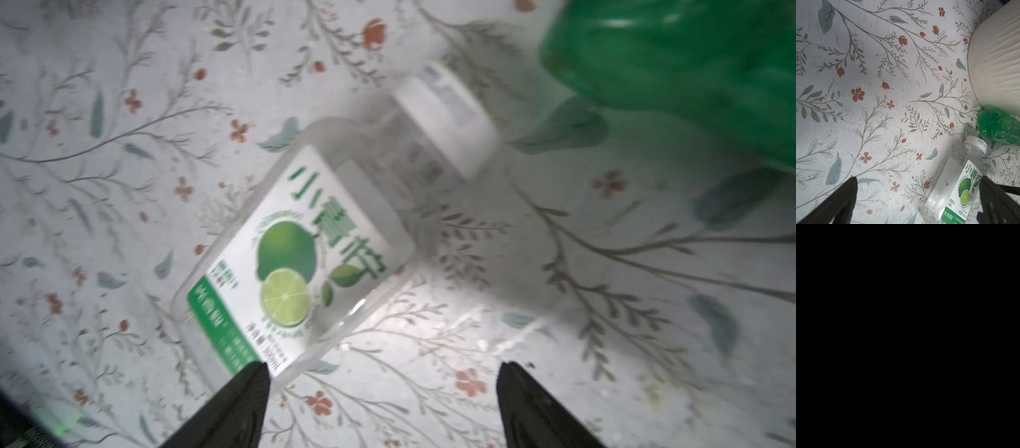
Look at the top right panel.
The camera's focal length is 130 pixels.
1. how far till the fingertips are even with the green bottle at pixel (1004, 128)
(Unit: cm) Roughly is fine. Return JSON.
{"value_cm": 14}
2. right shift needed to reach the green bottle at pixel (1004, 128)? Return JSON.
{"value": true}
